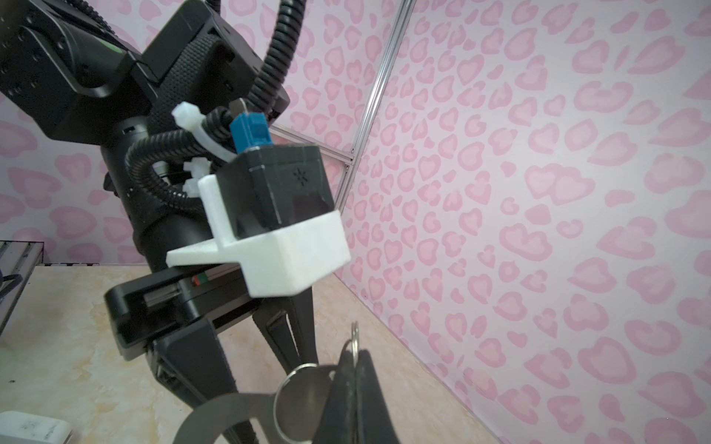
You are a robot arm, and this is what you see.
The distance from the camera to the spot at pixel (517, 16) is 61 cm.
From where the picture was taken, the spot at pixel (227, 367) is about 12 cm away.
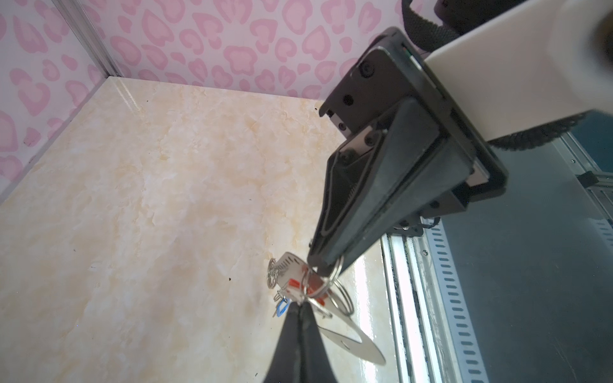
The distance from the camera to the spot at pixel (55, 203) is 40 cm.
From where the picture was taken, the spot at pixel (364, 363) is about 31 cm away.
